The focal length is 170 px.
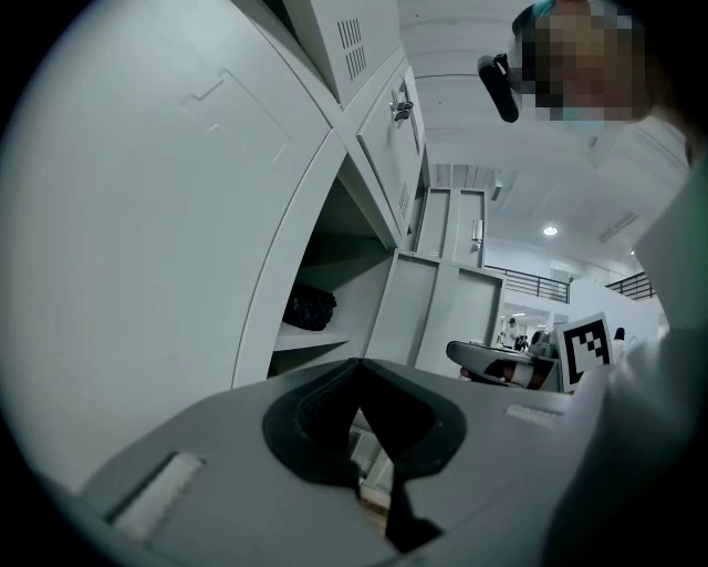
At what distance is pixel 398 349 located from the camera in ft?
1.047

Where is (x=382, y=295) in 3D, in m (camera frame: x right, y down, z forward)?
(0.058, 0.029, 0.357)

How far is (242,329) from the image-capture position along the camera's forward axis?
0.094 meters

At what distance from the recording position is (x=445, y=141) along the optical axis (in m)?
1.062

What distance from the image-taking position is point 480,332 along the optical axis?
0.938 ft

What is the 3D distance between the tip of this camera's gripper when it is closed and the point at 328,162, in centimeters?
15.9

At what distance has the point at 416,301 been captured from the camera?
1.078 feet

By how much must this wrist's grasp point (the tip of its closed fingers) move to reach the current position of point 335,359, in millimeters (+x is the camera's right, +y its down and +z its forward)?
(-54, 129, 258)

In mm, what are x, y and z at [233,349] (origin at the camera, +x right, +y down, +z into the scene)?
(-77, 43, 88)

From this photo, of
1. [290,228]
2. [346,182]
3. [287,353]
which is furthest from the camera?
[287,353]

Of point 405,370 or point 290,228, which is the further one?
point 290,228

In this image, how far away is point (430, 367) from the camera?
29.2 centimetres

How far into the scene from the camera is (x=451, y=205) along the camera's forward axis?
58.8 cm

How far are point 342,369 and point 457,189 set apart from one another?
798mm

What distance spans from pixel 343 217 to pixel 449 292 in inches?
10.64

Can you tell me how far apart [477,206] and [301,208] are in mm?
724

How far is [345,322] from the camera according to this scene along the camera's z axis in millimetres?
379

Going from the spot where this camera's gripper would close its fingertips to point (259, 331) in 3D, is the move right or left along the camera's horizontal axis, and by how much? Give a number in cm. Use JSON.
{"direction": "left", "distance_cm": 7.5}

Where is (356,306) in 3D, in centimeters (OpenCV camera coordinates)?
(0.3, 5.6, 37.8)

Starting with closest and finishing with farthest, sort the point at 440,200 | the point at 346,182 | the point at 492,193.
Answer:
the point at 346,182 → the point at 440,200 → the point at 492,193

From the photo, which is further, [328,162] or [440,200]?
[440,200]

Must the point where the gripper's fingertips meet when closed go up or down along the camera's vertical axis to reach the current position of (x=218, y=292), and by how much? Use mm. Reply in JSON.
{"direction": "up", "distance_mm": 47}

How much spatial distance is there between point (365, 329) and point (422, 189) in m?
0.664

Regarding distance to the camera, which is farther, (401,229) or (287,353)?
(287,353)

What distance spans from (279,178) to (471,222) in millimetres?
693

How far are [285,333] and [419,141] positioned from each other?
0.546 metres

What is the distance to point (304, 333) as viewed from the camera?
0.744 feet
